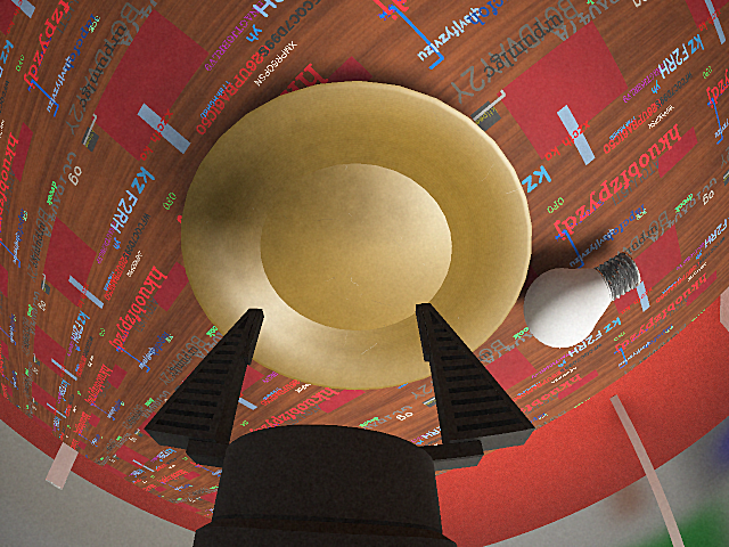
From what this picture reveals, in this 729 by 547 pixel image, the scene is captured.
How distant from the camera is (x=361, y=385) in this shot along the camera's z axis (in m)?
0.239

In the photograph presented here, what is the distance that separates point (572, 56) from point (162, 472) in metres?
0.667

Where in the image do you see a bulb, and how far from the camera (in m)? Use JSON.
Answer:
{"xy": [575, 299], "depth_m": 0.173}

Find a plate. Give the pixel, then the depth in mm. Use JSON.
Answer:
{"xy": [355, 231], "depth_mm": 192}

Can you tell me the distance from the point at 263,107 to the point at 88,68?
0.126 metres

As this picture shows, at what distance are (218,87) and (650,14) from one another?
0.253 m

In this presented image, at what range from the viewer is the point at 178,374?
0.271m

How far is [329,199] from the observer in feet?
0.593

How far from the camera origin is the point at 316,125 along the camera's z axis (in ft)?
0.490

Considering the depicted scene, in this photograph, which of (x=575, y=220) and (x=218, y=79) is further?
(x=575, y=220)

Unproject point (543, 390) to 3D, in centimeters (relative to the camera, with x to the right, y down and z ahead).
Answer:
(17.1, 11.1, 28.6)

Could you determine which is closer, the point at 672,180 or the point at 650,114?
the point at 650,114

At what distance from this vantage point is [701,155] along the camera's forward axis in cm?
15.6

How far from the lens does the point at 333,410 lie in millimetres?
293

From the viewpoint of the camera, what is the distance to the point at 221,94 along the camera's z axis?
0.151m

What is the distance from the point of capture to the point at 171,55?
13.6 centimetres

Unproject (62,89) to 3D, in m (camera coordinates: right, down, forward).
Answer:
(-0.188, -0.115, 0.135)

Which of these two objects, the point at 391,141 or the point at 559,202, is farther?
the point at 559,202

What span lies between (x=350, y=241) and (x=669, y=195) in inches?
9.07
